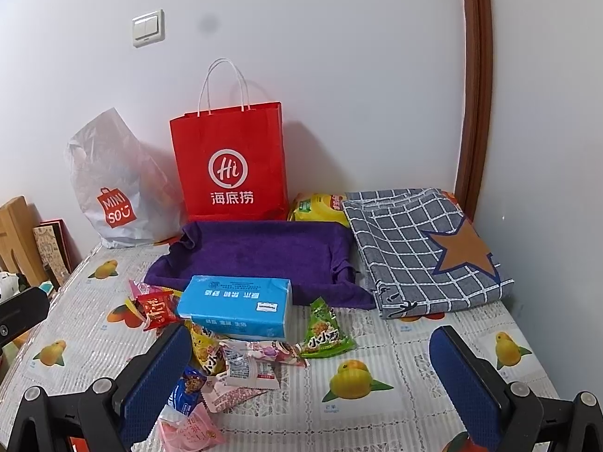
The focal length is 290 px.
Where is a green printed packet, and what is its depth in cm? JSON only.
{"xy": [323, 340], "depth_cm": 35.7}
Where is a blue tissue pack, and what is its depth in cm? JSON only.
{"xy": [235, 307], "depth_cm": 36.2}
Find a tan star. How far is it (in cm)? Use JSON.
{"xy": [463, 248], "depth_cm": 50.2}
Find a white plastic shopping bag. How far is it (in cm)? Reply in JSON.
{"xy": [127, 198], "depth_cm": 52.5}
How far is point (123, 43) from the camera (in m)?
0.471
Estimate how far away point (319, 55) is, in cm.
54.3
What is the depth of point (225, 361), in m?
0.318
